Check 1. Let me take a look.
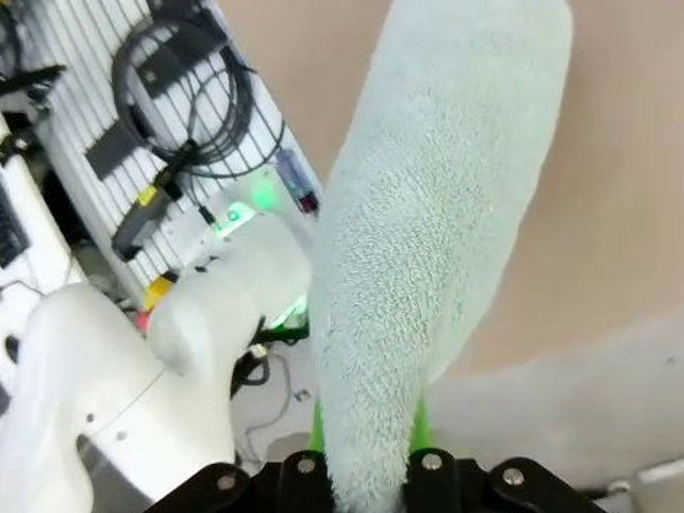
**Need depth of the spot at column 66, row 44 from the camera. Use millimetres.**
Close to 739 mm.

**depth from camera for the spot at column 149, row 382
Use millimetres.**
The depth is 449 mm.

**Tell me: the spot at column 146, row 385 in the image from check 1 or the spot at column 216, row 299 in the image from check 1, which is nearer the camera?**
The spot at column 146, row 385 in the image from check 1 sits closer.

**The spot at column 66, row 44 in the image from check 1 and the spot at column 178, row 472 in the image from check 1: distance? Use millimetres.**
Looks like 693 mm.

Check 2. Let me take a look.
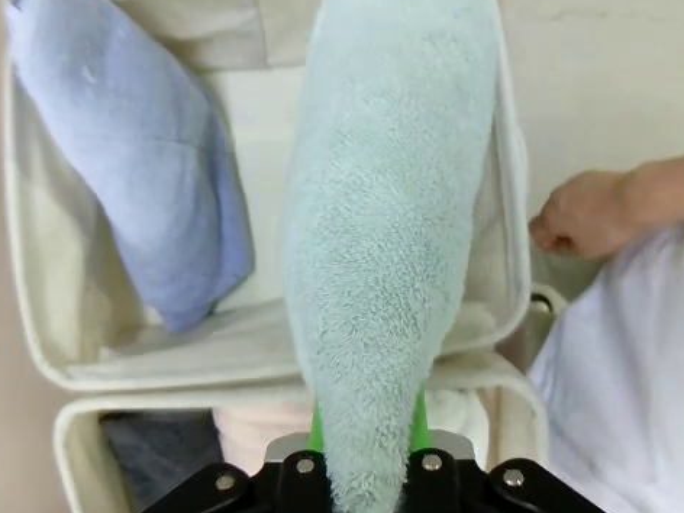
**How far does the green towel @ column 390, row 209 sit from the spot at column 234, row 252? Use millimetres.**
Somewhere around 246 mm.

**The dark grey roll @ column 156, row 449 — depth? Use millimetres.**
Roughly 308 mm from the viewpoint.

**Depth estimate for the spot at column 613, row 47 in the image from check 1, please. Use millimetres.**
Around 384 mm.

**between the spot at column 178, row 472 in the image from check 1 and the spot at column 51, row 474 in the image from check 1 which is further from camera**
The spot at column 178, row 472 in the image from check 1 is the farther one.

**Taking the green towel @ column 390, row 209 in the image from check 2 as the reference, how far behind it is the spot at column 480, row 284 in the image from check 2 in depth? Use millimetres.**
The spot at column 480, row 284 in the image from check 2 sits 181 mm further back.

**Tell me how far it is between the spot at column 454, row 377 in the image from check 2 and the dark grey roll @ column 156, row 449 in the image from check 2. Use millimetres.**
Approximately 194 mm.

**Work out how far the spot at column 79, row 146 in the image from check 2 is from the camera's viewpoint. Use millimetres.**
251 mm.

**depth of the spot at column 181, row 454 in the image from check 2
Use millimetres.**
It's 312 mm away.

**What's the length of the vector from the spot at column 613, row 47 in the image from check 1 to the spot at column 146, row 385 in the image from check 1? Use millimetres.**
My estimate is 508 mm.

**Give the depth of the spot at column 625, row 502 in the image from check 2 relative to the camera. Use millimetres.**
Close to 299 mm.

